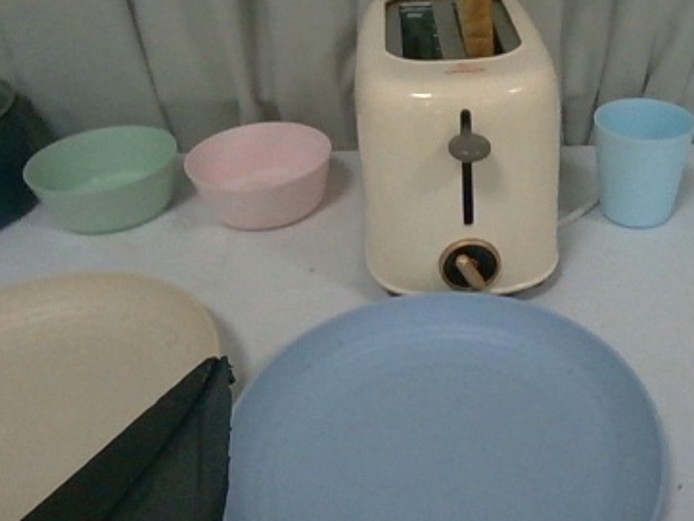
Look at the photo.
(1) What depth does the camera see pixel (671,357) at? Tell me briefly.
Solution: Roughly 467 mm.
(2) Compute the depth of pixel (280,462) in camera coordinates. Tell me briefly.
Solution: That's 428 mm.
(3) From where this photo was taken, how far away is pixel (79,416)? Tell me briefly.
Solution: I'd estimate 478 mm.
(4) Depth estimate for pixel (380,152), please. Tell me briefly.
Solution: Roughly 472 mm.
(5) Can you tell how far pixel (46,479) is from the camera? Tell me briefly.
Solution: 443 mm.
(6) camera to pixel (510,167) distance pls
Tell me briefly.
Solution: It's roughly 462 mm from the lens.
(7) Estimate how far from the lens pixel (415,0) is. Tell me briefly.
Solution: 583 mm.
